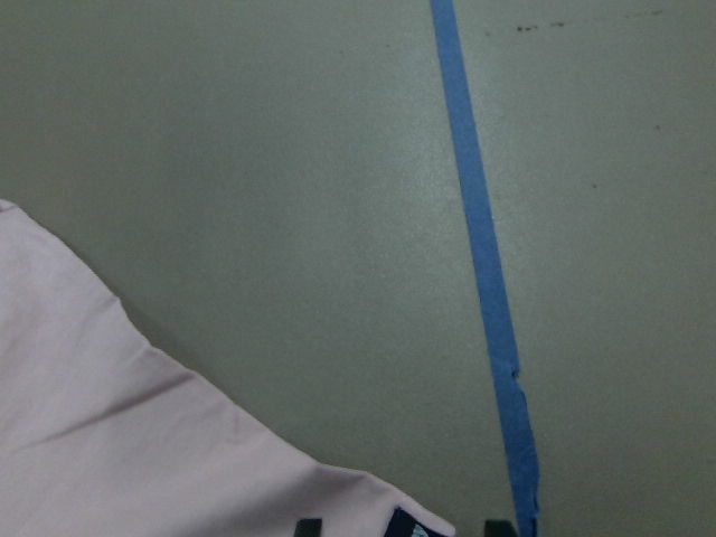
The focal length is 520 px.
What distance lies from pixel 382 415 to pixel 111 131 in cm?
16.8

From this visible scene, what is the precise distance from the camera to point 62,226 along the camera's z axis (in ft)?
0.698

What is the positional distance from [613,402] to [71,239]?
21.4 centimetres

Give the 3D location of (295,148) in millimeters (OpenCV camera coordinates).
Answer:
(-27, -50, 217)

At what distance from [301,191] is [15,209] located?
0.119 meters

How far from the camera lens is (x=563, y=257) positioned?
19.3 centimetres

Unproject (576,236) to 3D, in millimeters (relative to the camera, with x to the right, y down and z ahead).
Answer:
(82, -11, 196)

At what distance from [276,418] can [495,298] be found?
89 mm

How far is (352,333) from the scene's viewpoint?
18.9cm

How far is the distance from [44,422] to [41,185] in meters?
0.100

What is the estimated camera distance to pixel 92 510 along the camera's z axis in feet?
0.569

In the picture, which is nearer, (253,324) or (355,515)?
(355,515)

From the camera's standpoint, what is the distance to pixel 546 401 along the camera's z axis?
0.177 metres

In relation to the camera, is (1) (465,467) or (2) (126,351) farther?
(2) (126,351)

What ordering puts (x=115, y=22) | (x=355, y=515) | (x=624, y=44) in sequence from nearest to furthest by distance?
1. (x=355, y=515)
2. (x=624, y=44)
3. (x=115, y=22)

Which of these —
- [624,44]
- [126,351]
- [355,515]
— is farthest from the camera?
[624,44]

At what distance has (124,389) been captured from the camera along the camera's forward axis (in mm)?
188

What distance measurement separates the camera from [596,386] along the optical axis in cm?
17.7

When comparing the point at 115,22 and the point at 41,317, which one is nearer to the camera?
the point at 41,317

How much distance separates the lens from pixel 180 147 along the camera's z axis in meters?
0.222

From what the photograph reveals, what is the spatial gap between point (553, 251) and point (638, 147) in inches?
2.30

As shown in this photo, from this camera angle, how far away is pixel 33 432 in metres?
0.181

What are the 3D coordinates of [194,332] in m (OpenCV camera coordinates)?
(-0.062, 0.025, 0.193)
